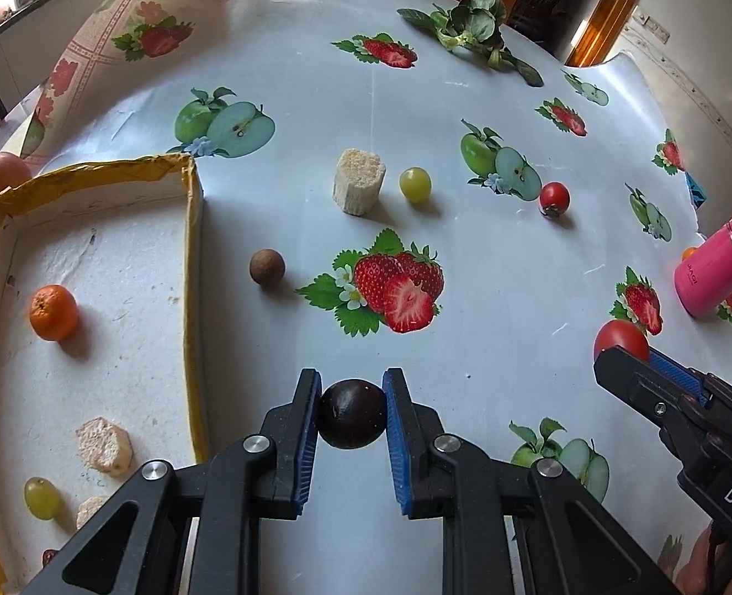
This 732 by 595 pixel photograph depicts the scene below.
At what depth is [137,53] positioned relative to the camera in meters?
0.230

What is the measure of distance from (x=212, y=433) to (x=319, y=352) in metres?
0.076

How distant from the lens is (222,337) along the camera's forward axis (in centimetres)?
18.0

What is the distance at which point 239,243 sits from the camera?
20.7 cm

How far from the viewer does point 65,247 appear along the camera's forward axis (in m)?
0.173

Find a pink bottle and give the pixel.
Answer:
(718, 272)

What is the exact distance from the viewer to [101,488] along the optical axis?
12.3 cm

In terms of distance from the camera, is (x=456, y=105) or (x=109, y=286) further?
(x=456, y=105)

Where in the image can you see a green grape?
[41, 498]

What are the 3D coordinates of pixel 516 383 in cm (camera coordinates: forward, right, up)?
(19.9, 9.7, -5.5)

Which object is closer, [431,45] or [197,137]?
[197,137]

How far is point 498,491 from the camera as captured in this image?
6.2 cm

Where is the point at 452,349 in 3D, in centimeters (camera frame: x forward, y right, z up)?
(20.4, 5.4, -3.2)

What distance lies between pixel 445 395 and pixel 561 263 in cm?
15.9

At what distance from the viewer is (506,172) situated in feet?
0.921

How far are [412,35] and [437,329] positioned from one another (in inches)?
14.00

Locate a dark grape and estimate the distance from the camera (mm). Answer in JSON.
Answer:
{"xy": [351, 415], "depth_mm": 105}

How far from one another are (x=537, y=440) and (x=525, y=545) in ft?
0.484

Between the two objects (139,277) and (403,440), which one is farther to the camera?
(139,277)

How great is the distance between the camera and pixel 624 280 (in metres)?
0.259

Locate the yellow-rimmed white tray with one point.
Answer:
(193, 282)
